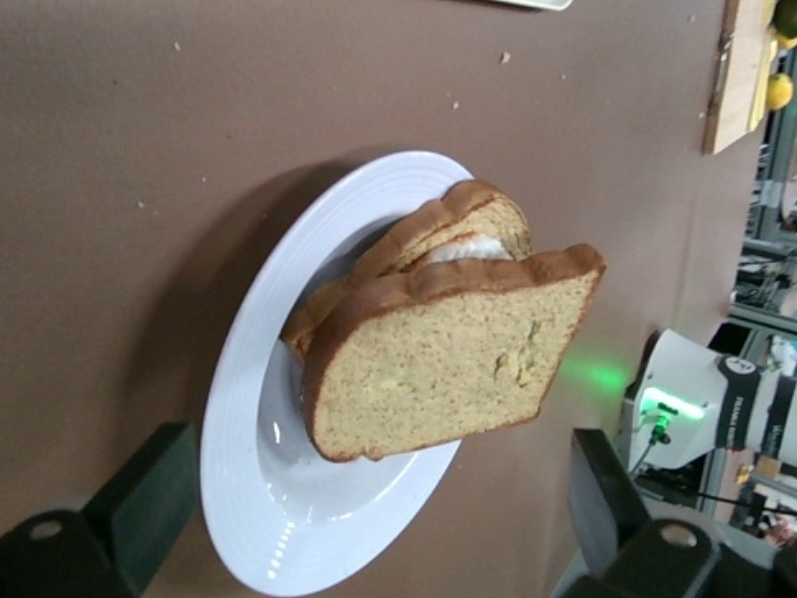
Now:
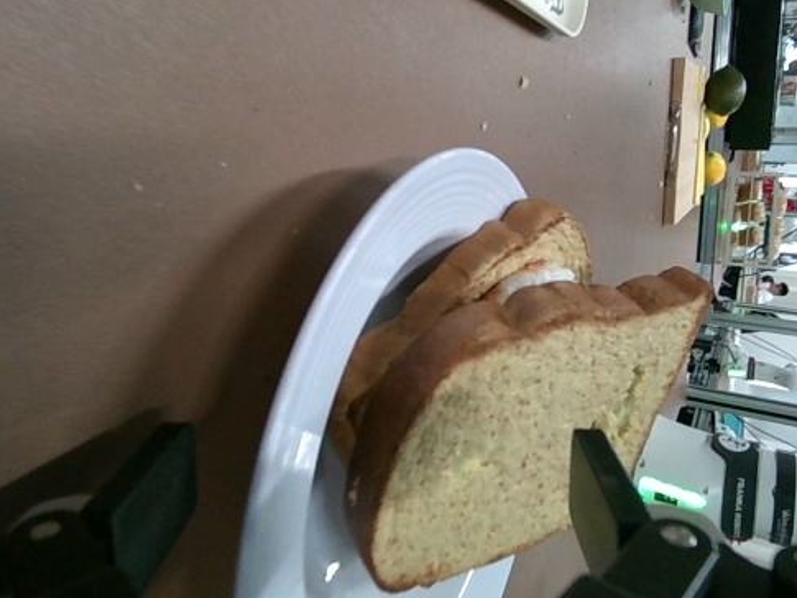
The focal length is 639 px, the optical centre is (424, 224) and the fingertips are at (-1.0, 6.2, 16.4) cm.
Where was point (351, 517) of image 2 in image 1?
[302, 410]
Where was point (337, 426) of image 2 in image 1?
[293, 351]
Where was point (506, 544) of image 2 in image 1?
[428, 438]
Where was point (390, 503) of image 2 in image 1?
[323, 406]
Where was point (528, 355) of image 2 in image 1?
[424, 315]
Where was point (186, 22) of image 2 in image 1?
[171, 87]
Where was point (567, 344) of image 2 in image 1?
[459, 307]
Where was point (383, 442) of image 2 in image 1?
[316, 367]
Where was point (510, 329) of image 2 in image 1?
[408, 297]
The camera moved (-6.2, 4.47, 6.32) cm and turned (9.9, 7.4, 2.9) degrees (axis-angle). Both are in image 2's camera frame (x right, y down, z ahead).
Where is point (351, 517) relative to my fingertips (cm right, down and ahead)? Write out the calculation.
Match in image 1: (302, 410)
Lens distortion: small
With the camera's turn undone = (302, 410) rotated by (-9.9, -7.4, -2.9) degrees = (215, 556)
Disparity in x = 215 - 351 = -136 px
Pixels from centre = 215 - 424 = -209 px
Depth = (focal length * move right - pixels from centre * move ahead) / disparity = (639 * (-6.2) - (-209) * 6.32) / (-136) = (-3961.8 - (-1320.88)) / (-136) = -2640.92 / (-136) = 19.4 cm
Right of the camera = (x - centre x) * depth / focal length = (351 - 424) * 19.4 / 639 = -2.2 cm
Down from the camera = (y - centre y) * depth / focal length = (517 - 224) * 19.4 / 639 = 8.9 cm
Offset = (right, down, depth) - fingertips = (-2.2, 8.9, 19.4) - (-1.0, 6.2, 16.4) = (-1.2, 2.7, 3.0) cm
Between the fingers? no
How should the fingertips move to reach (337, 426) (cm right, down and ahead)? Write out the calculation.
Match in image 1: (293, 351)
Lens distortion: small
With the camera's turn undone = (293, 351) rotated by (-9.9, -7.4, -2.9) degrees = (205, 488)
Disparity in x = 205 - 337 = -132 px
Pixels from centre = 205 - 424 = -219 px
Depth = (focal length * move right - pixels from centre * move ahead) / disparity = (639 * (-6.2) - (-219) * 6.32) / (-132) = (-3961.8 - (-1384.08)) / (-132) = -2577.72 / (-132) = 19.5 cm
Right of the camera = (x - centre x) * depth / focal length = (337 - 424) * 19.5 / 639 = -2.7 cm
Down from the camera = (y - centre y) * depth / focal length = (426 - 224) * 19.5 / 639 = 6.2 cm
Offset = (right, down, depth) - fingertips = (-2.7, 6.2, 19.5) - (-1.0, 6.2, 16.4) = (-1.7, 0.0, 3.1) cm
Between the fingers? no
